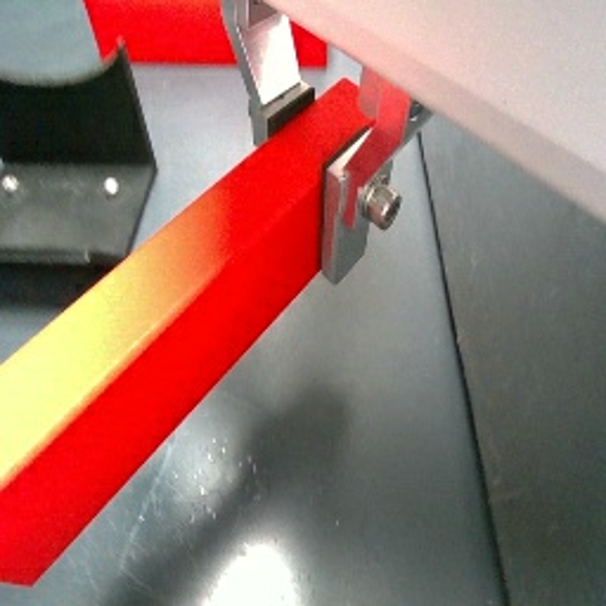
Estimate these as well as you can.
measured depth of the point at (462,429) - 18.7 cm
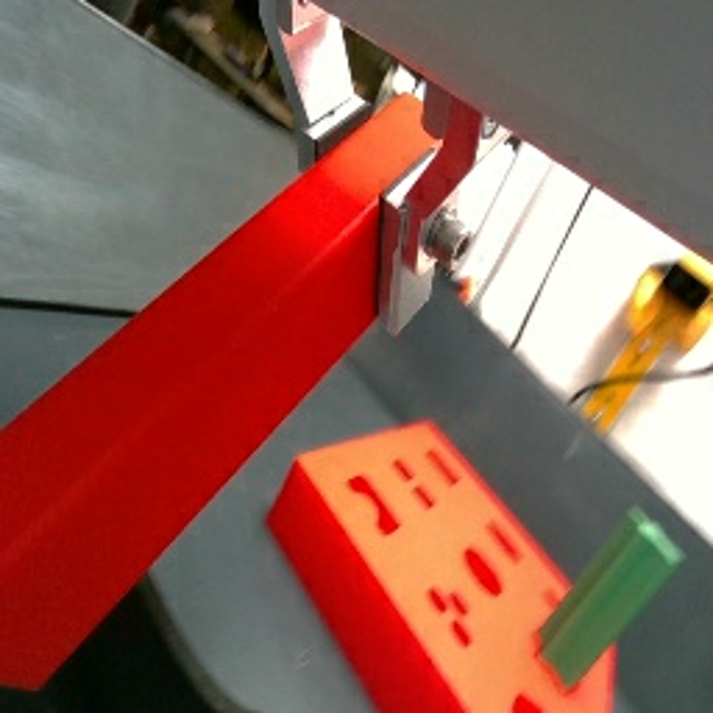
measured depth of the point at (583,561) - 46.3 cm
